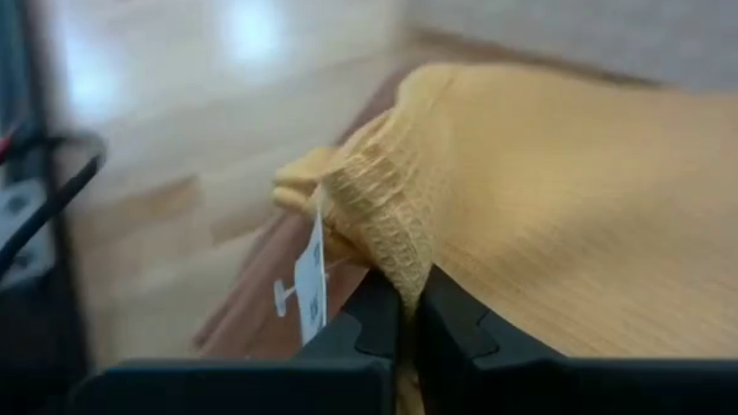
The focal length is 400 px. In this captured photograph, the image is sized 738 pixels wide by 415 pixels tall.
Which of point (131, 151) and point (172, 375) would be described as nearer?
point (172, 375)

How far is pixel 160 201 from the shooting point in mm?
236

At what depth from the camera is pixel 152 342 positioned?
20.9 centimetres

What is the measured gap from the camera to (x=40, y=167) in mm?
218

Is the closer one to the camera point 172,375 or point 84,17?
point 172,375

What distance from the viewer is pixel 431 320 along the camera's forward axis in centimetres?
7.6

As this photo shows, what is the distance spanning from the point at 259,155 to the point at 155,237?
0.076m

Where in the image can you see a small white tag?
(308, 283)

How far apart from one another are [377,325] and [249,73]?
24.4 cm

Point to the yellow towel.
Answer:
(383, 247)

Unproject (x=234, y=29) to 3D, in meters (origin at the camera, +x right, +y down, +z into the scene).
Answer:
(-0.096, -0.127, 0.283)

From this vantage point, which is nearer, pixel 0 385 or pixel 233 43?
pixel 0 385

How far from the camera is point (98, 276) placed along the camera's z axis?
0.219 meters

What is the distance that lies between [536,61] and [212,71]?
229 mm

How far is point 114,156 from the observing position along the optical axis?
0.244 metres

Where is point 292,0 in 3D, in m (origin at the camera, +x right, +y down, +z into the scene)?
(-0.057, -0.153, 0.295)

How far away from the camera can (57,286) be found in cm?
20.0

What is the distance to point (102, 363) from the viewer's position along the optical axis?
0.669ft

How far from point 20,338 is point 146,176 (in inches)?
4.01
